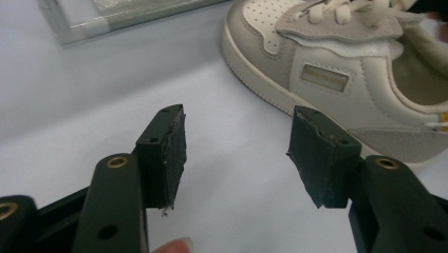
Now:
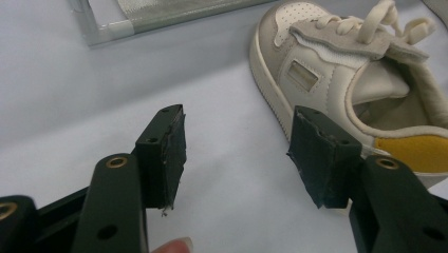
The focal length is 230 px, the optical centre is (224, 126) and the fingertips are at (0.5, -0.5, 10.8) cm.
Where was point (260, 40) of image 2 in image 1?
[238, 43]
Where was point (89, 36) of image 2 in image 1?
[60, 34]
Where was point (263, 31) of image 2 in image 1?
[239, 35]
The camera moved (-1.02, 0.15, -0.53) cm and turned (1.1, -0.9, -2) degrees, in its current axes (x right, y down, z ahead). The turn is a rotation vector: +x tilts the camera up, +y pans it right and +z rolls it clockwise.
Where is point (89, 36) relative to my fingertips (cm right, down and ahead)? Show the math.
Same point in image 1: (60, 34)
Lens distortion: small
With the camera's turn undone = (60, 34) rotated by (-1.1, 0.9, 2) degrees = (70, 35)
Disparity in x = 70 - 89 = -19 px
Pixels from centre = 70 - 224 = -154 px
Depth = (focal length · move right - pixels from centre · move ahead) / disparity = (230 · (-1.02) - (-154) · (-0.53)) / (-19) = (-234.6 - 81.62) / (-19) = -316.22 / (-19) = 16.6 cm
Right of the camera = (x - centre x) · depth / focal length = (89 - 224) · 16.6 / 230 = -9.7 cm
Down from the camera = (y - centre y) · depth / focal length = (36 - 126) · 16.6 / 230 = -6.5 cm
Offset = (right, down, depth) - fingertips = (-9.7, -6.5, 16.6) - (0.5, -0.5, 10.8) = (-10.2, -6.0, 5.8) cm
Between the fingers? no
